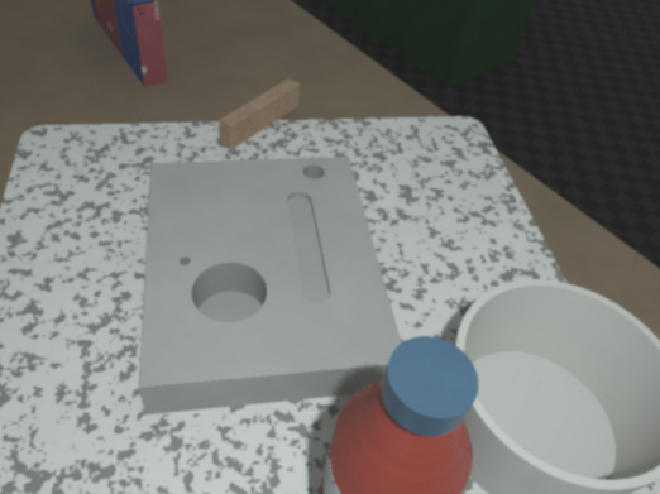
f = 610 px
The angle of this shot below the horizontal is 48°.
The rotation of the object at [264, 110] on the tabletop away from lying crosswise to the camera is 52°.
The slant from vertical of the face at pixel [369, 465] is 23°.
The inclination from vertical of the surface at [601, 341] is 7°.
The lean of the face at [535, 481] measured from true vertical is 6°.
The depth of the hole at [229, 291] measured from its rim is 3 centimetres.
